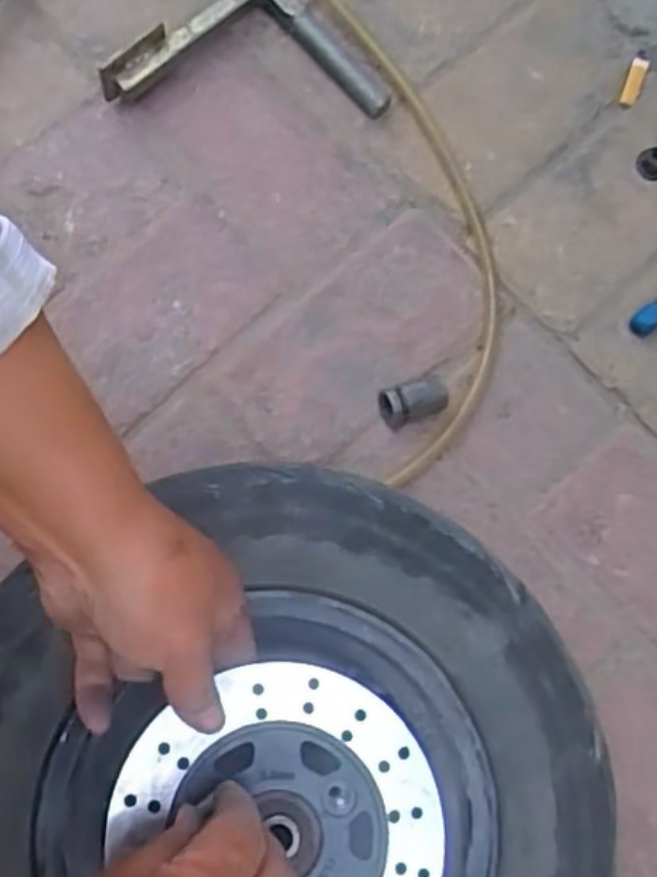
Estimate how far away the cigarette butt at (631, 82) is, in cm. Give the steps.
Edges: (642, 57), (625, 108)
True size ≈ 3.8 cm
Apparent size = √((642 - 625)² + (108 - 57)²) = 54 px
Focal length ≈ 840 px
Distance = focal length · true size / apparent size = 840 · 3.8 / 54 = 59.1 cm
